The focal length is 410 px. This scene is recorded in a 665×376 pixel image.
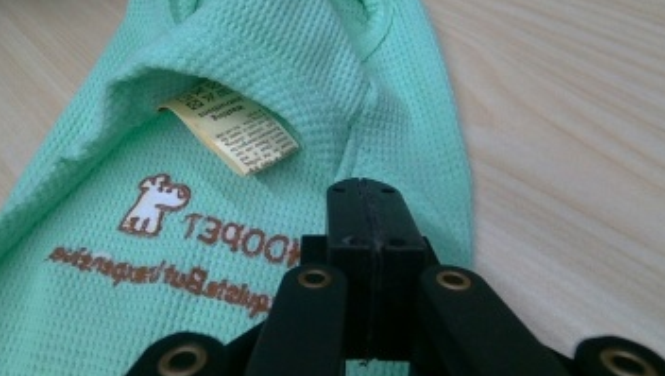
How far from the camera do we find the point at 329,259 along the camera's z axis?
74mm

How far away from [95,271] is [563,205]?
14.6cm

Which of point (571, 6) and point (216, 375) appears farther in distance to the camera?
point (571, 6)

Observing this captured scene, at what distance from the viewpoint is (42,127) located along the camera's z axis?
0.164 m

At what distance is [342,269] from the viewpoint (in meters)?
0.074

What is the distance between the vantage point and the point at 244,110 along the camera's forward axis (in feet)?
0.403

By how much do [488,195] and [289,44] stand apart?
7.9 centimetres

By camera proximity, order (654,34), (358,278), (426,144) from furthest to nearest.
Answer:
1. (654,34)
2. (426,144)
3. (358,278)

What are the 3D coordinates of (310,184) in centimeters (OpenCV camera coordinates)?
(-0.6, -0.1, 11.8)

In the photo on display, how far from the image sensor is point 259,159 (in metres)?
0.109

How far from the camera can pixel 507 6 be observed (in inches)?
6.87

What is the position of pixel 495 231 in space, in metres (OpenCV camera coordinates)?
(0.051, 0.014, 0.130)

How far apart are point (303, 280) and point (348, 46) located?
9.4 centimetres

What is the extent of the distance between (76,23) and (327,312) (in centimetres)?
20.5

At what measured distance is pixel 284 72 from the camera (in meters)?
0.116

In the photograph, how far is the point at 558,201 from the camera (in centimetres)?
13.4

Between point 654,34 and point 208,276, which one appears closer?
point 208,276

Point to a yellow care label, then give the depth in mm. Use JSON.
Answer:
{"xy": [231, 133], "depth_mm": 116}
